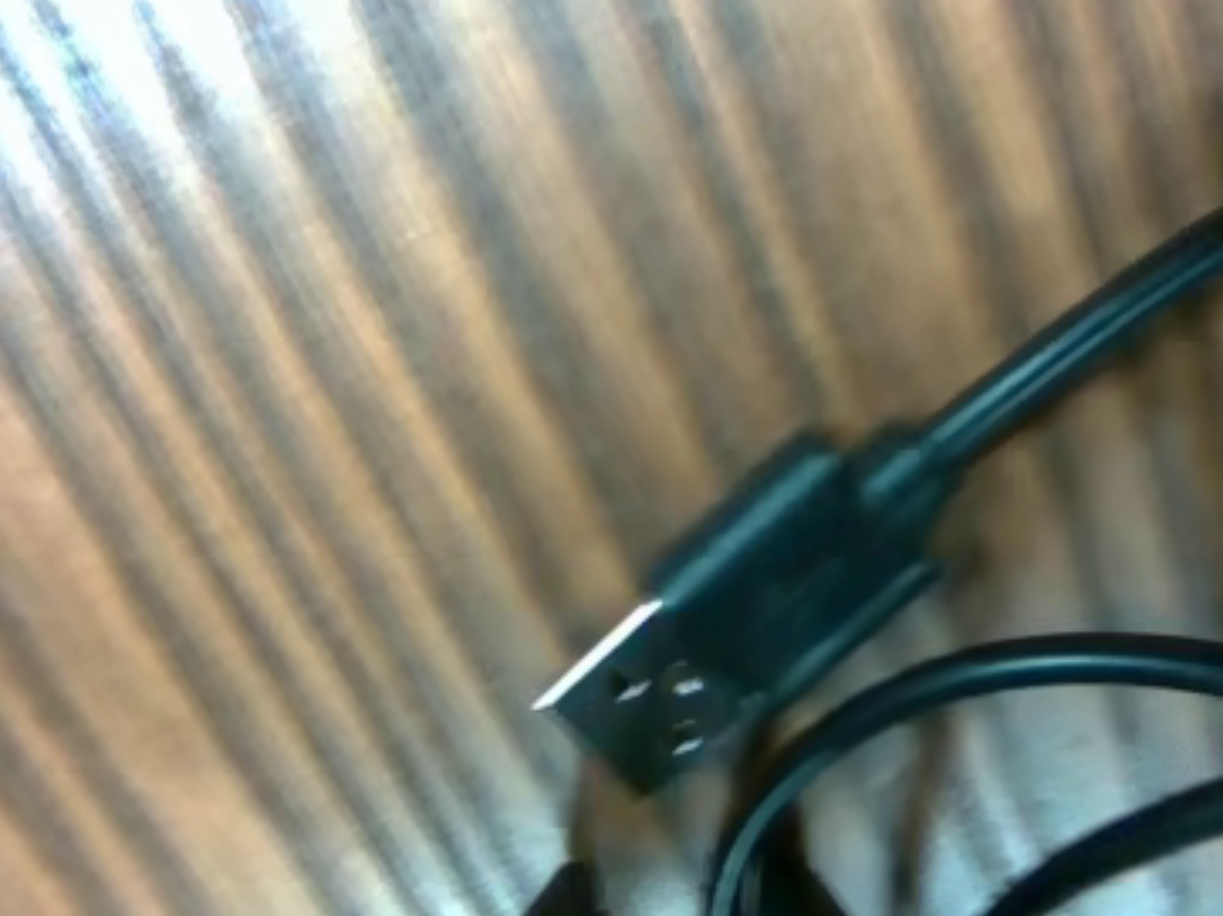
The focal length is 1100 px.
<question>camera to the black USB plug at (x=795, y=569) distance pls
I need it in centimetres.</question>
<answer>about 8.4 cm</answer>
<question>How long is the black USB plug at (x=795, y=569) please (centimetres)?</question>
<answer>about 3.6 cm</answer>
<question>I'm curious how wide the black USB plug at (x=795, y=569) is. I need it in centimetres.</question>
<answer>about 1.5 cm</answer>
